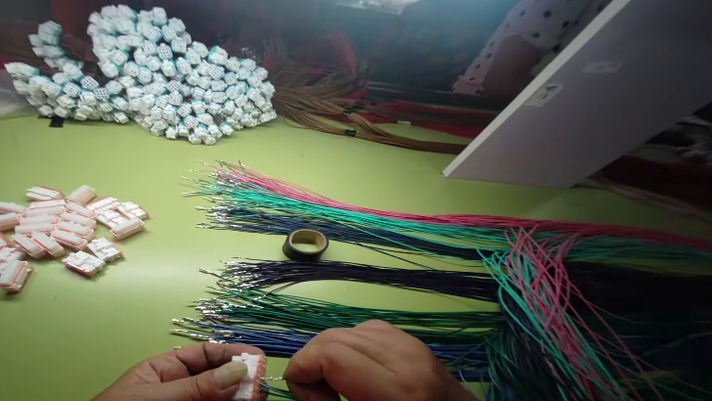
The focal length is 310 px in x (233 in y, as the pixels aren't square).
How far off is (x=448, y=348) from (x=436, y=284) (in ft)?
0.296

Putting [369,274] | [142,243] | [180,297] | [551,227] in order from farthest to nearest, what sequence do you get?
1. [551,227]
2. [369,274]
3. [142,243]
4. [180,297]

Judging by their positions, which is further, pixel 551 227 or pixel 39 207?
pixel 551 227

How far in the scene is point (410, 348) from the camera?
166 millimetres

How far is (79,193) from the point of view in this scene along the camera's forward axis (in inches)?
10.61

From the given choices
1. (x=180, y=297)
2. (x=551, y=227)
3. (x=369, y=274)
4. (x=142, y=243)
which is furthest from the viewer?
(x=551, y=227)

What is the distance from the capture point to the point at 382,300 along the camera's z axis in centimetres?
30.9

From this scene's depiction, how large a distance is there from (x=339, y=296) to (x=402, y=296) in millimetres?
68

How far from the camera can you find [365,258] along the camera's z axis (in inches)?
13.79

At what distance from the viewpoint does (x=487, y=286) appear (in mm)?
375

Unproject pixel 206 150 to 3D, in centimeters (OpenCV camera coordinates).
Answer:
(-22.0, -10.2, 44.3)

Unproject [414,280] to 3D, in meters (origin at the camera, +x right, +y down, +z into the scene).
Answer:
(0.062, 0.116, 0.349)

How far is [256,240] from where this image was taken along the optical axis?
12.85 inches

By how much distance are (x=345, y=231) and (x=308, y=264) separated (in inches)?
3.35

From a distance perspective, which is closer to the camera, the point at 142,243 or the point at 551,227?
the point at 142,243

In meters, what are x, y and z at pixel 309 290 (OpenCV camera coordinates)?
(-0.042, 0.116, 0.288)

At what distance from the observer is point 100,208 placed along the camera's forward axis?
270mm

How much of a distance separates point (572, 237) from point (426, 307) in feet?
0.900

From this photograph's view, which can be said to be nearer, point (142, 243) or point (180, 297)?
point (180, 297)

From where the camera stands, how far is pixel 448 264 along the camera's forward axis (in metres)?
0.386

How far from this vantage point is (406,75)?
2.058 metres

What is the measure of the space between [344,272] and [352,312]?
0.186 ft

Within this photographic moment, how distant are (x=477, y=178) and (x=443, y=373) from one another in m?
0.503
